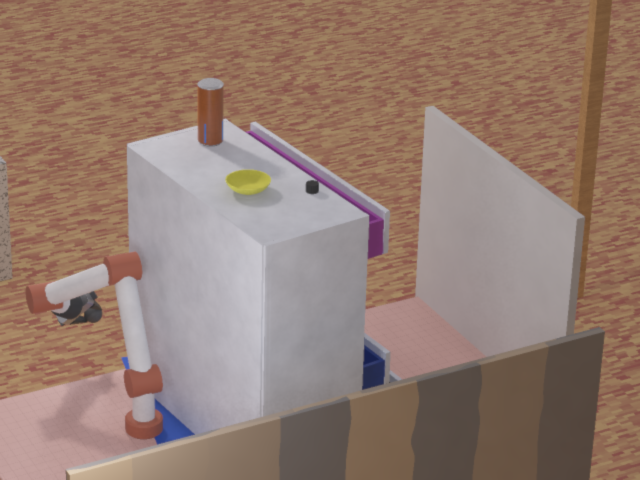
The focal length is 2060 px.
(1) Depth of point (480, 479) from the viewer (m)? Round it.
Solution: I'd say 4.2 metres.
(2) Depth reading at the bowl near (248, 181) (m)? Round it.
Solution: Around 4.1 metres.
(3) How far from the camera would you say point (62, 374) is (m)? Round it.
Solution: The depth is 5.8 metres.
